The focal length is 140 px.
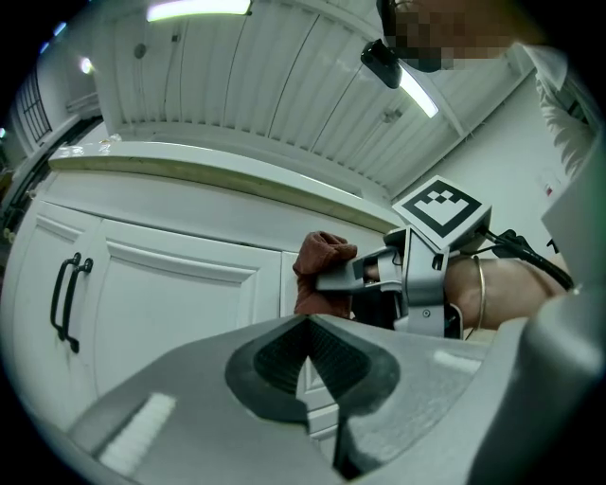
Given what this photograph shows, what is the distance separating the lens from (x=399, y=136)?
1722mm

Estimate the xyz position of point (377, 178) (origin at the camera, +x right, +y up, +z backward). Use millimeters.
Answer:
(1471, 1302, -2543)

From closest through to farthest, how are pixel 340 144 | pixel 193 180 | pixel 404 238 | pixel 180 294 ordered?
1. pixel 404 238
2. pixel 180 294
3. pixel 193 180
4. pixel 340 144

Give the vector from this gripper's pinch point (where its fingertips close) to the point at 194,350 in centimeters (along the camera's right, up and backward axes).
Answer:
(-6.1, 0.1, 6.0)

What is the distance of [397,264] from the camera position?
0.11m

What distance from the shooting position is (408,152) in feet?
6.32

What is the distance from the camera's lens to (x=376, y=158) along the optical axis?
215.3 cm

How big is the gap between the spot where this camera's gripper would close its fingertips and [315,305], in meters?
0.04

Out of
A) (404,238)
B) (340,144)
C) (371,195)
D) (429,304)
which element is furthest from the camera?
(371,195)

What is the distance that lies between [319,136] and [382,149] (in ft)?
3.54

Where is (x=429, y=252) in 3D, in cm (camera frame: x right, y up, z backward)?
(9.7, -0.7, -8.9)

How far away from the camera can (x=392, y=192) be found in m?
2.67

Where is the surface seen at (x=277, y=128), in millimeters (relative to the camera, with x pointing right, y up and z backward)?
(-395, 1734, -1792)

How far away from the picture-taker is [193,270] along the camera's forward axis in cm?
14.9

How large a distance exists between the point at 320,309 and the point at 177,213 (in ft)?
0.76

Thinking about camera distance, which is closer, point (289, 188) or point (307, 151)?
point (289, 188)

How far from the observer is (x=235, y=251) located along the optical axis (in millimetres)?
180

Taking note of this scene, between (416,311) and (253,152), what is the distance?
245.7cm

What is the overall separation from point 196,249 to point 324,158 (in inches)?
103.17

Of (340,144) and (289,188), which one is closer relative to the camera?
(289,188)

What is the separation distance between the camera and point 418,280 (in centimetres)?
8.8

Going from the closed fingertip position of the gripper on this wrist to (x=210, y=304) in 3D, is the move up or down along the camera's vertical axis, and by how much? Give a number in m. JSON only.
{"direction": "down", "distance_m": 0.020}

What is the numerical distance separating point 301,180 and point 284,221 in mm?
83

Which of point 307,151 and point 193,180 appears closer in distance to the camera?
point 193,180

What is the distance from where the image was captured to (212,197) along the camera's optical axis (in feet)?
0.65

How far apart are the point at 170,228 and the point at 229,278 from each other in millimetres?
110

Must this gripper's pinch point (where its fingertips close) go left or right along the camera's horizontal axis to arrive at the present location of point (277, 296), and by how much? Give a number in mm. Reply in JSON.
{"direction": "left", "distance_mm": 42}
